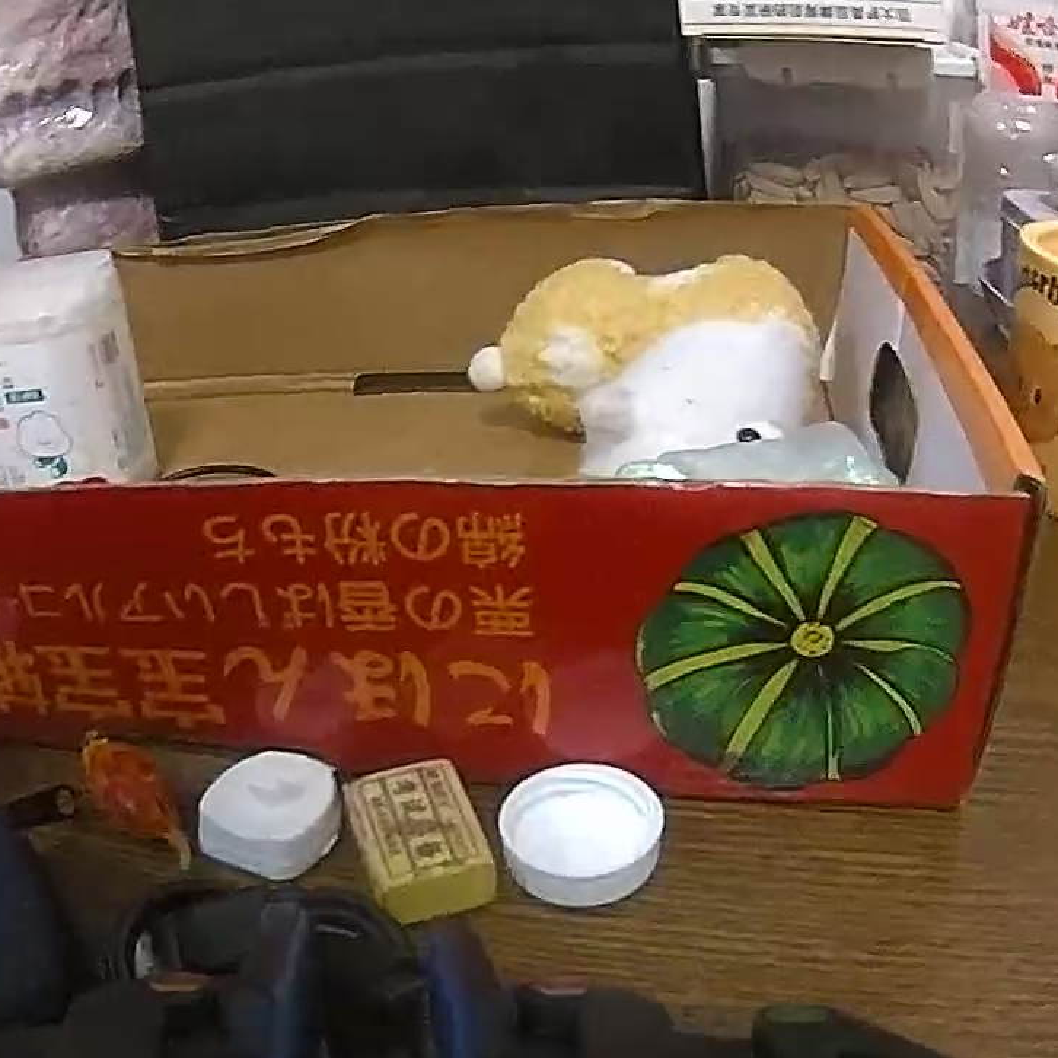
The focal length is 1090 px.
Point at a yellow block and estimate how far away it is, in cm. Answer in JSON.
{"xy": [420, 854], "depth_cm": 19.3}
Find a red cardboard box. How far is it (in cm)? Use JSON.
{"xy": [319, 631], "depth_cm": 20.5}
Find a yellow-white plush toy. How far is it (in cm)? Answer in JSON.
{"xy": [669, 353], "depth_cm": 28.1}
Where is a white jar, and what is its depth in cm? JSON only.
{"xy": [34, 375], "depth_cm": 32.3}
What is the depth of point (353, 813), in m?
0.20
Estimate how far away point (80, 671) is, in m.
0.23
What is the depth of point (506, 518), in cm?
17.9
